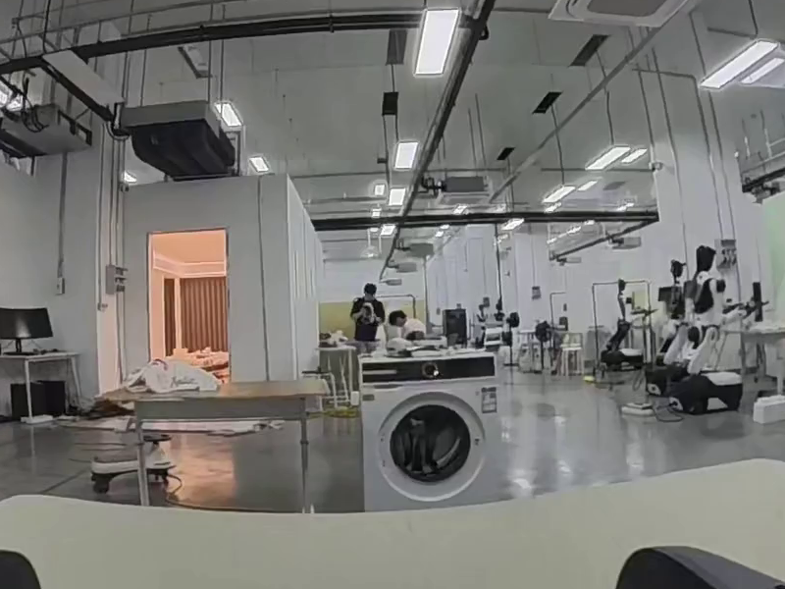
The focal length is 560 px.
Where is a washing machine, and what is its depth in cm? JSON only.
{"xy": [427, 408], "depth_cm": 237.4}
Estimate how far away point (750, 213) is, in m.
6.284
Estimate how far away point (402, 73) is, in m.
9.032
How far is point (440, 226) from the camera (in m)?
9.054
